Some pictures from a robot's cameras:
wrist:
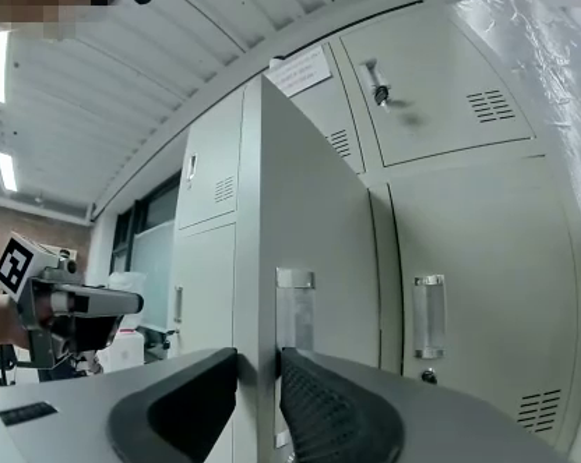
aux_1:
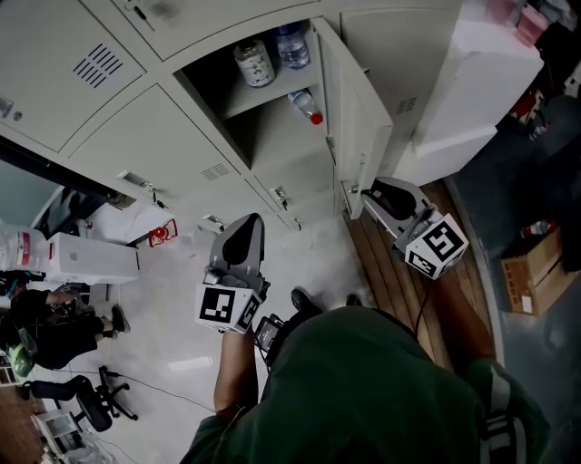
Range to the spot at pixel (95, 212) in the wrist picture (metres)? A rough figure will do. 3.1
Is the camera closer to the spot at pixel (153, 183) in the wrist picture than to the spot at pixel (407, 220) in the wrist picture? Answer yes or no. No
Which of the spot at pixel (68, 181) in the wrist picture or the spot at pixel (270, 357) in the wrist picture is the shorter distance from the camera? spot at pixel (270, 357) in the wrist picture
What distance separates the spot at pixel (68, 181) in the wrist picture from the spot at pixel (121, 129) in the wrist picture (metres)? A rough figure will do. 1.9
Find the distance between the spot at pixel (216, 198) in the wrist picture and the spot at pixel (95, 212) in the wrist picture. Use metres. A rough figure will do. 4.4
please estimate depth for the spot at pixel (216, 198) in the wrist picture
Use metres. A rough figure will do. 0.5
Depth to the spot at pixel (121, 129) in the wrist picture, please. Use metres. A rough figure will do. 1.8
